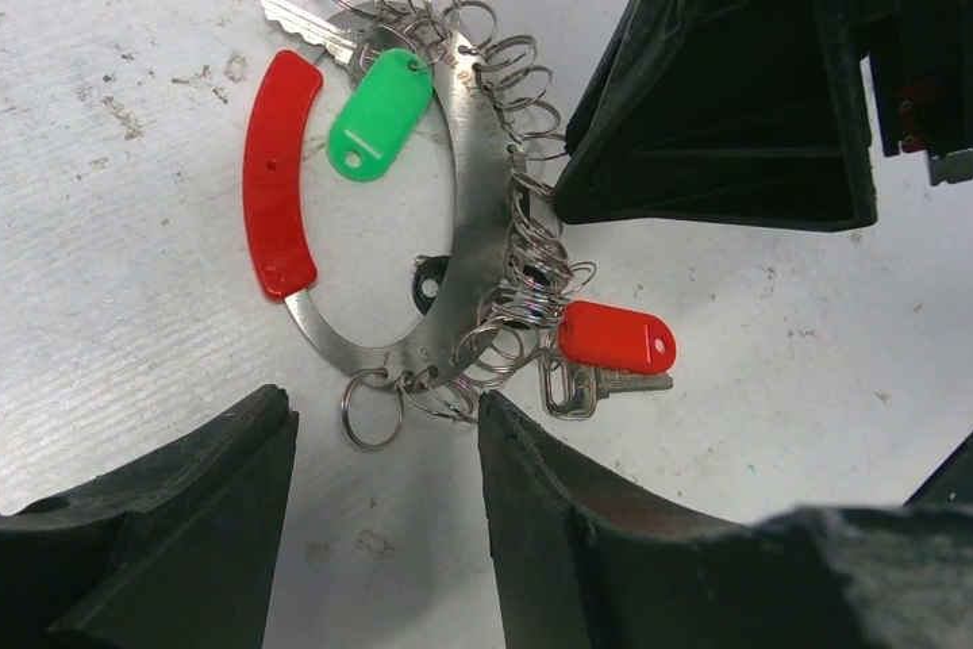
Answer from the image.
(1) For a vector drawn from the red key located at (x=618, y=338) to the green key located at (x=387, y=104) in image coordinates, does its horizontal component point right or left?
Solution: left
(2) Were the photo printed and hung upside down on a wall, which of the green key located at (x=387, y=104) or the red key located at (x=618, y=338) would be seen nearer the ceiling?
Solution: the red key
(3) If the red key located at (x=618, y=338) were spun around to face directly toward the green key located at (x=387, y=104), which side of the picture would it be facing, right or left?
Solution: left
